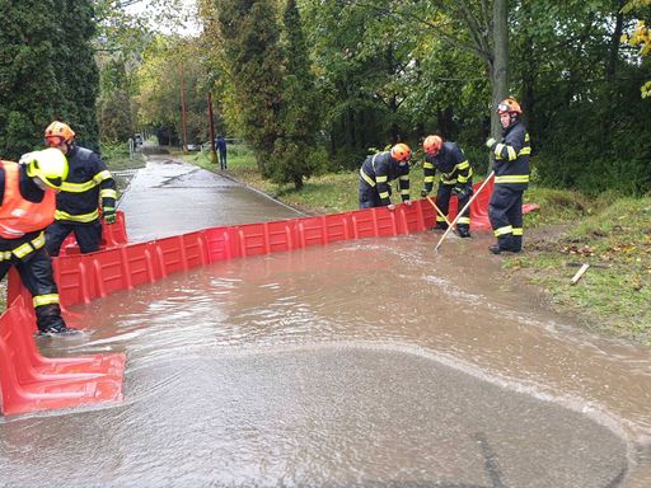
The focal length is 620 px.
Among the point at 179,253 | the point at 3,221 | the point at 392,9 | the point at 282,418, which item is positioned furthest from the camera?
the point at 392,9

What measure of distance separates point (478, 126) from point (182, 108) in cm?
2909

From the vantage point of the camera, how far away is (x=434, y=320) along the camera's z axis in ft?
18.4

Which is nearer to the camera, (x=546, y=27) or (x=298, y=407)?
(x=298, y=407)

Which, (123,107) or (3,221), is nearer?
(3,221)

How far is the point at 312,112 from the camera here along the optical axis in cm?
1769

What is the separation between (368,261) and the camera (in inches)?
323

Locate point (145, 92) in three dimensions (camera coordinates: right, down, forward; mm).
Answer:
(-15183, -12819, 52344)

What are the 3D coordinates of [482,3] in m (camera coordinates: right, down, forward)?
(3.18, -4.88, 12.61)

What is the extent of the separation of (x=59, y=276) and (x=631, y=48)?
642 inches

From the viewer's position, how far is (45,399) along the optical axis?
13.4 feet

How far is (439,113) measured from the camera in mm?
24247

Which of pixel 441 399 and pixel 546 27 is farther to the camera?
pixel 546 27

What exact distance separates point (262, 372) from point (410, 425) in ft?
4.19

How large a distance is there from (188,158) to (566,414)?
132 feet

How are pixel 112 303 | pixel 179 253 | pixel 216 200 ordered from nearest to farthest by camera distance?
pixel 112 303 → pixel 179 253 → pixel 216 200

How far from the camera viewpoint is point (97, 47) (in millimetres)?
22059

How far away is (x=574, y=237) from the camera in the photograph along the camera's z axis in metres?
9.16

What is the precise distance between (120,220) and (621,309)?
7.02m

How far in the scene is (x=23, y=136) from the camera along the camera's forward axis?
1218 centimetres

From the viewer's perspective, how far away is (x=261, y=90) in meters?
17.4

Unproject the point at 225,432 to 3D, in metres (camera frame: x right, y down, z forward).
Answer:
(-0.58, 1.11, 3.64)

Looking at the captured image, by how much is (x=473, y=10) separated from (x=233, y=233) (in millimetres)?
8439
